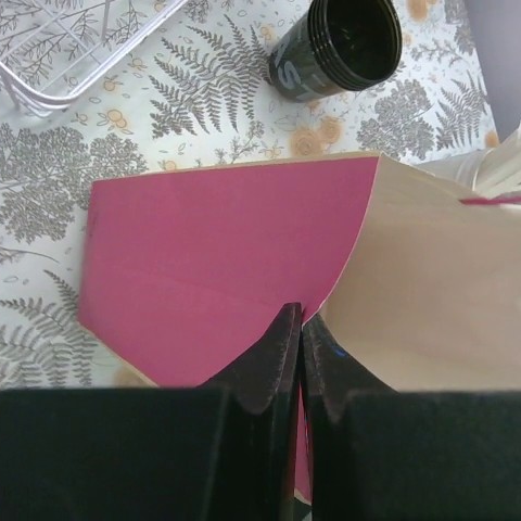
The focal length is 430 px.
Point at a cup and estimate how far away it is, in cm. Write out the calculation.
Pixel: (363, 59)
Edge pixels: (269, 59), (400, 32)
Apparent size = √((400 − 269)² + (59 − 32)²) = 134 px
Physical size ≈ 12.7 cm
Depth = focal length × physical size ÷ apparent size = 430 × 12.7 ÷ 134 = 40.8 cm
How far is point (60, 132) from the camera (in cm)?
33.1
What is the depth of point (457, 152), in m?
0.62
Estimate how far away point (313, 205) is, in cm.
14.2
